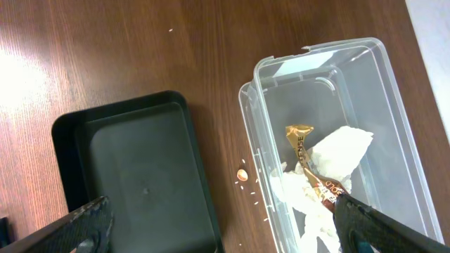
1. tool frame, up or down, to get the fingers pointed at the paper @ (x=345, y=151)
down
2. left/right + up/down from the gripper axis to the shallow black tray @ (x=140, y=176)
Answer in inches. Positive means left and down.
(5.1, 5.9)
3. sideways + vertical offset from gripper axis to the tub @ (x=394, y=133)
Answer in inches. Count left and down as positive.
(-9.5, 3.1)
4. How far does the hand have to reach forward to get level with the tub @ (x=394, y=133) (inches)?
8.5
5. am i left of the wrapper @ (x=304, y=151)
Yes
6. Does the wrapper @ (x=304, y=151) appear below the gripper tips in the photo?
No
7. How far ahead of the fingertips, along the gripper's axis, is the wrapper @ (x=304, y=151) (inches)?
9.6
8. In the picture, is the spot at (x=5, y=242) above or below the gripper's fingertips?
Below
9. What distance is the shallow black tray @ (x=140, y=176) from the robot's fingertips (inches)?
11.4
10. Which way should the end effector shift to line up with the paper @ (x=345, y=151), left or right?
right
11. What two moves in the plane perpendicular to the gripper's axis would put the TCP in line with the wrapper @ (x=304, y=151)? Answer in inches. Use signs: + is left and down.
(-5.0, 4.9)
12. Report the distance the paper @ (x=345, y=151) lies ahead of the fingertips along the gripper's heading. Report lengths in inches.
9.4
